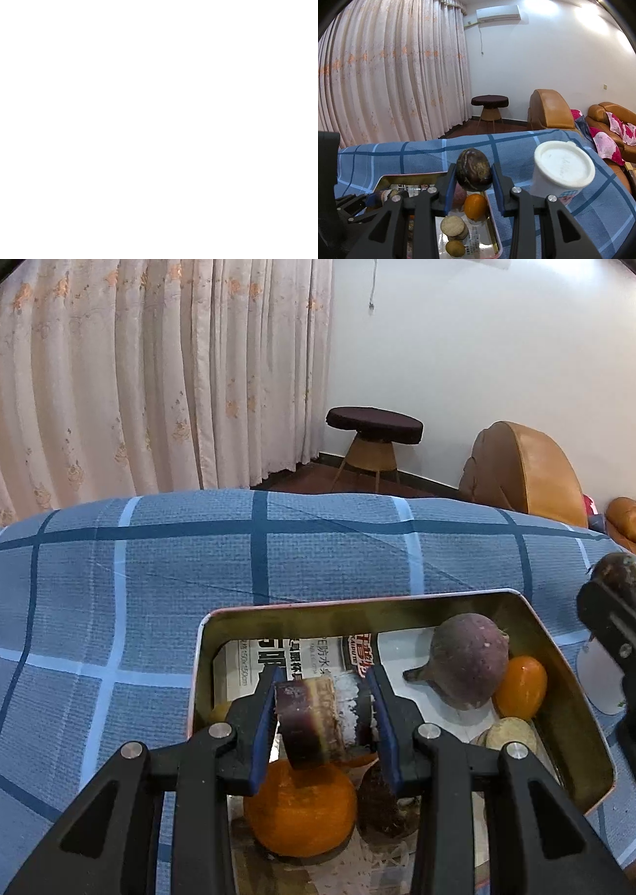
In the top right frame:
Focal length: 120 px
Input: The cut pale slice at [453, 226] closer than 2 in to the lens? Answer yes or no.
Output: No
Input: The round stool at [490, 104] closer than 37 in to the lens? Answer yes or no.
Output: No
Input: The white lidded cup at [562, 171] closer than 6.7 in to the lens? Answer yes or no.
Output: Yes
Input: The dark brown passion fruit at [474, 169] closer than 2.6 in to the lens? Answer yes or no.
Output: No
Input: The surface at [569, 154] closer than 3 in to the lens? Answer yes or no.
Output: No
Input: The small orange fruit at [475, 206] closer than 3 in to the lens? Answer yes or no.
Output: No
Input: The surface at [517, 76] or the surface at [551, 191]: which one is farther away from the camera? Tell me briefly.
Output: The surface at [517, 76] is the more distant one.
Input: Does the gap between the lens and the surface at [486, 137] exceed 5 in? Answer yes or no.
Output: Yes
